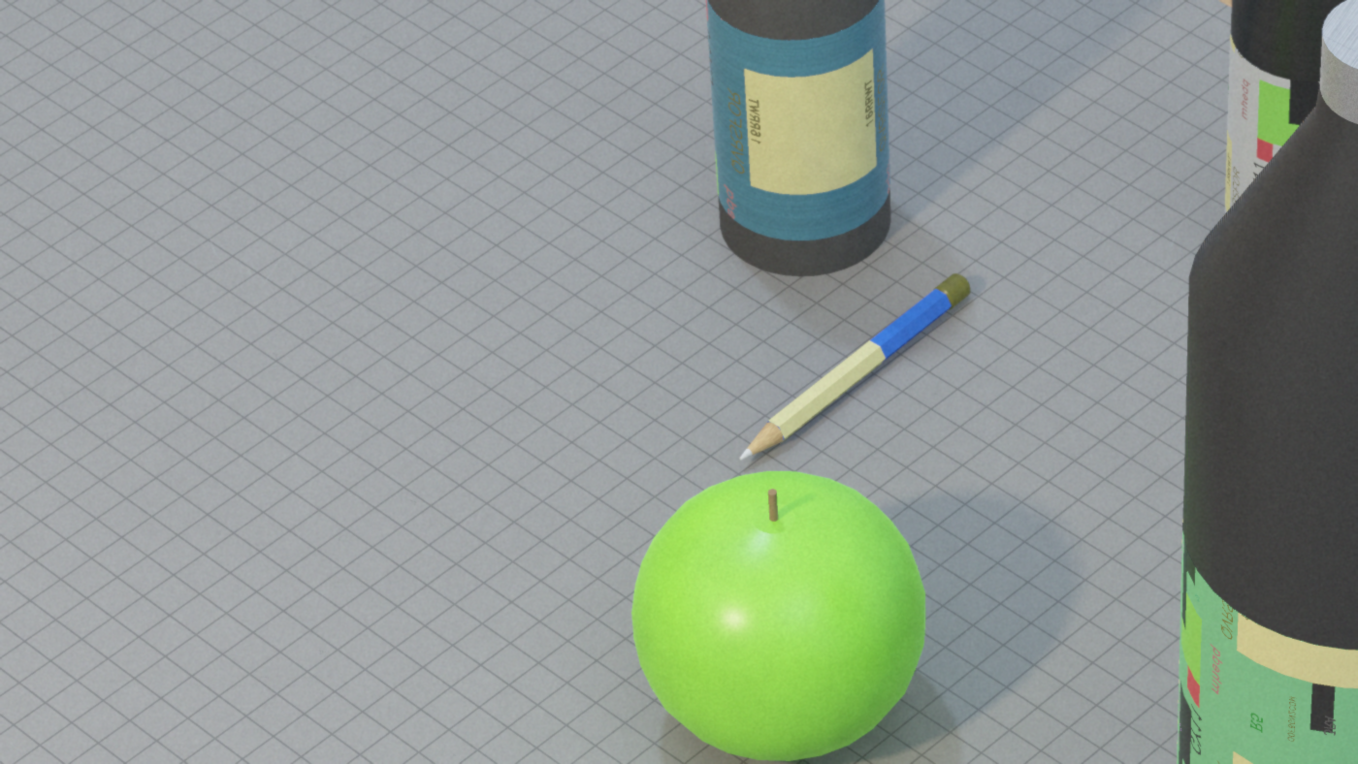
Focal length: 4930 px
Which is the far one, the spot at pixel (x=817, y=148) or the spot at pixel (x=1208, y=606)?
the spot at pixel (x=817, y=148)
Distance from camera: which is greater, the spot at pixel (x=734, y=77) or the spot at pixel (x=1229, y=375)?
the spot at pixel (x=734, y=77)
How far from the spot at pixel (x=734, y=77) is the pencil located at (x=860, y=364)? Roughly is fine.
approximately 10 centimetres
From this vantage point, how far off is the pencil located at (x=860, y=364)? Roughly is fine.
approximately 150 centimetres
